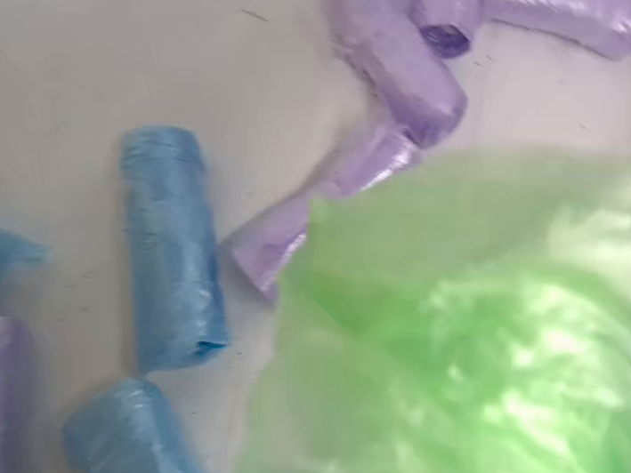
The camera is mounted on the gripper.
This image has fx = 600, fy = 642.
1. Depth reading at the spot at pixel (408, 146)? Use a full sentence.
The estimated depth of the spot at pixel (408, 146) from the camera is 31.1 cm.
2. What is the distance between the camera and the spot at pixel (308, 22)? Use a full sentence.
Seen from the camera, the spot at pixel (308, 22) lies at a depth of 36.6 cm.
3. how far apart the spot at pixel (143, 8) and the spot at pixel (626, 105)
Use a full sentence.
Measured in 3D, the distance from the spot at pixel (143, 8) to the spot at pixel (626, 105) is 28.6 cm.
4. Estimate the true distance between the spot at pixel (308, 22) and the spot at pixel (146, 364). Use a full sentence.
The spot at pixel (308, 22) and the spot at pixel (146, 364) sit about 19.9 cm from each other.
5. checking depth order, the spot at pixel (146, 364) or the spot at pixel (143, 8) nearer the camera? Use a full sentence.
The nearer to the camera, of the spot at pixel (146, 364) and the spot at pixel (143, 8), is the spot at pixel (146, 364).
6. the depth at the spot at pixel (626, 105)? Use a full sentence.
From the viewpoint of this photo, the spot at pixel (626, 105) is 33.6 cm away.
